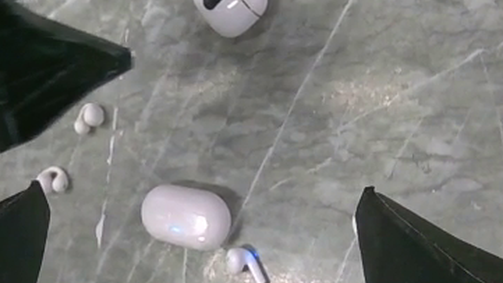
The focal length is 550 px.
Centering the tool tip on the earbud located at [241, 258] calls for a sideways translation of 0.019 metres to the right.
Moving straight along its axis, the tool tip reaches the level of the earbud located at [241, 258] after 0.085 metres.
